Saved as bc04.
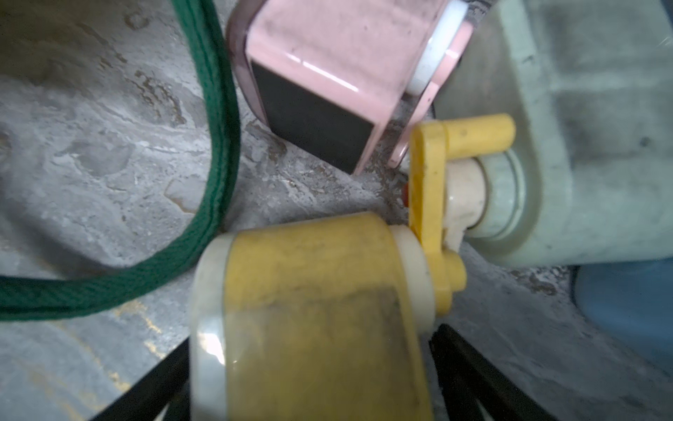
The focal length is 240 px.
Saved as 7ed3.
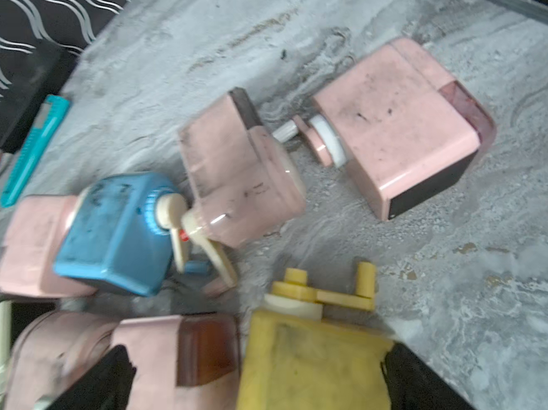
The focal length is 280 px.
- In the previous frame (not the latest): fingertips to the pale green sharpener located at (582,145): right: 0.07 m, up: 0.07 m, forward: 0.00 m
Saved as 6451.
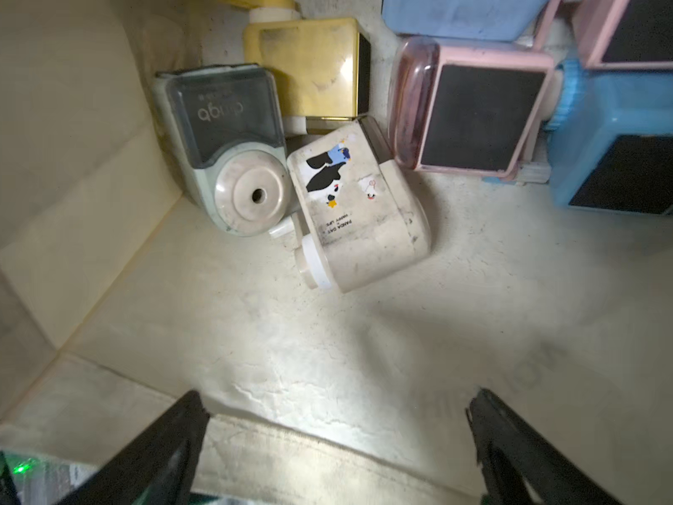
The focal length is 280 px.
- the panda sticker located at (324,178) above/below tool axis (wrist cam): up: 0.05 m
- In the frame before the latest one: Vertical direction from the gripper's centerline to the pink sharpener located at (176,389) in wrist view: down
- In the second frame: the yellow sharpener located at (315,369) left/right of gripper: right
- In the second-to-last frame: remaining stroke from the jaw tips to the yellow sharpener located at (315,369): 0.02 m
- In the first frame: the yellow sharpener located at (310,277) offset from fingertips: left: 0.01 m, up: 0.04 m, back: 0.01 m
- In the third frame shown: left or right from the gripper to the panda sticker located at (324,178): left
